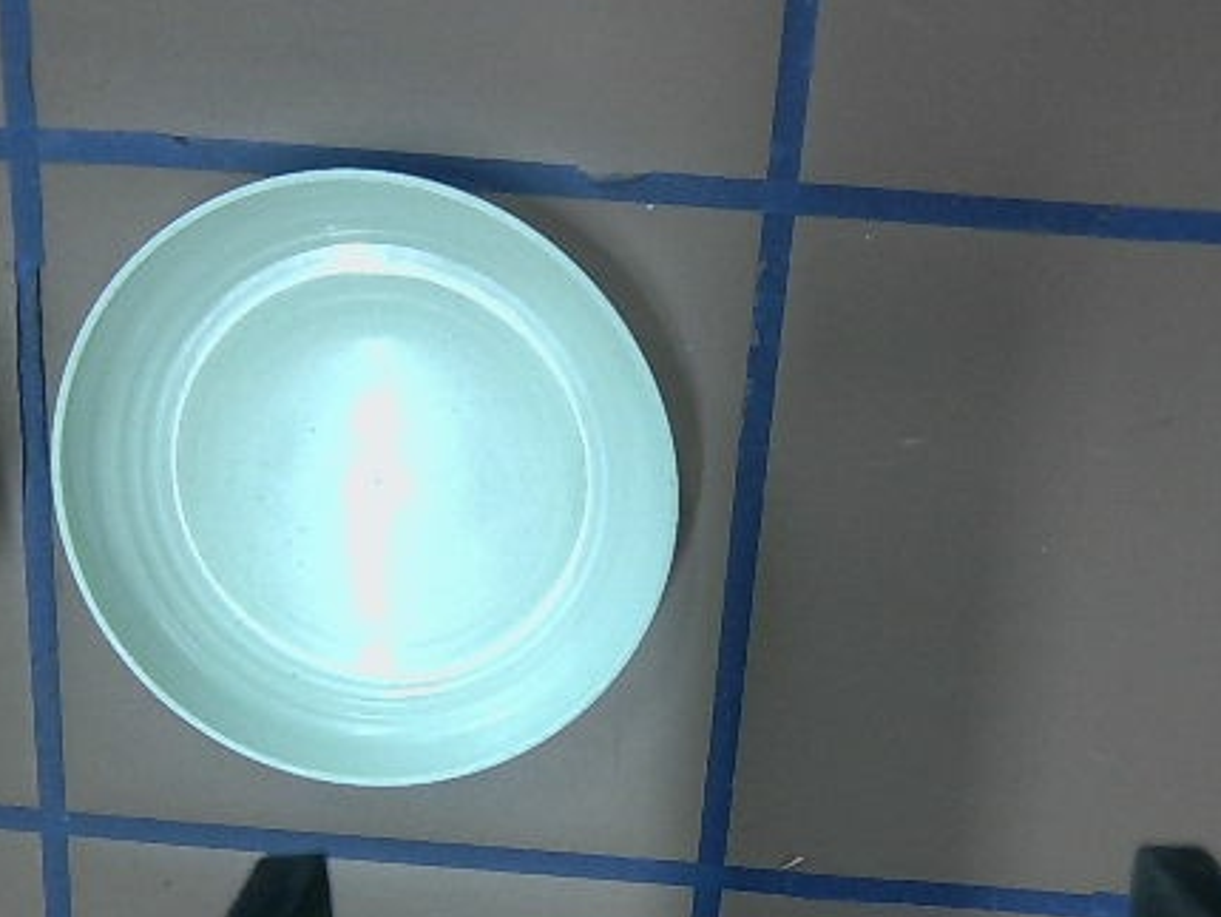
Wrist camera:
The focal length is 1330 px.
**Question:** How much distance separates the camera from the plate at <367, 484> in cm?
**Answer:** ~42.9 centimeters

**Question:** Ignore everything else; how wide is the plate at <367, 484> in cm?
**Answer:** ~19.4 centimeters

